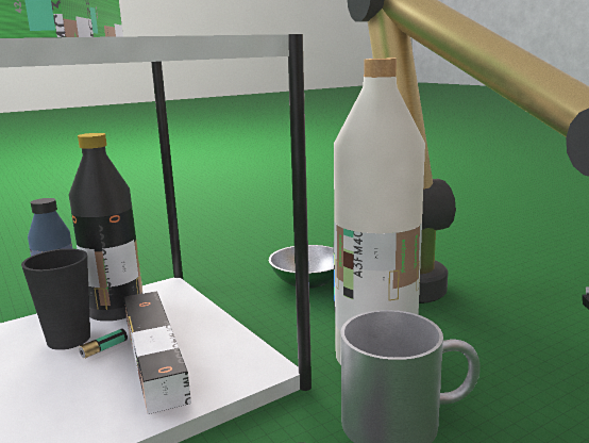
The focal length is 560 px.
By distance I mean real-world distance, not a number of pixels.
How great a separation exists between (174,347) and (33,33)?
301mm

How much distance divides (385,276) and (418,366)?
0.116 meters

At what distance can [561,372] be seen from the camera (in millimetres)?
565

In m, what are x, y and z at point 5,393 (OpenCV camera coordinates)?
(-0.276, 0.164, 0.533)

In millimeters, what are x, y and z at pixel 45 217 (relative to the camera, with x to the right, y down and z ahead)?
(-315, -5, 708)

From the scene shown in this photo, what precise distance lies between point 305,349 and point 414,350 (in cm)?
10.3

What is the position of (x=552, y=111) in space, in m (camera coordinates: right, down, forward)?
(0.264, -0.113, 0.568)

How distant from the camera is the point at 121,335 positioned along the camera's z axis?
61.3cm

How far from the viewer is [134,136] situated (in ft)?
7.361

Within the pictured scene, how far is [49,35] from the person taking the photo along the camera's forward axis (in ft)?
1.237

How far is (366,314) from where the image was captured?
0.507 m

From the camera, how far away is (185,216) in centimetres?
114.3

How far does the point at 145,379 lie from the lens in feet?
1.596

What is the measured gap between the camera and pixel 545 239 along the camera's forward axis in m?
0.946

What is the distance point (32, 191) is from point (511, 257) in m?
1.136

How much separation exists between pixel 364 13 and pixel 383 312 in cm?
40.7

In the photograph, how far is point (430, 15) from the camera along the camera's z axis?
0.662m

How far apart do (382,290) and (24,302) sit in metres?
0.512
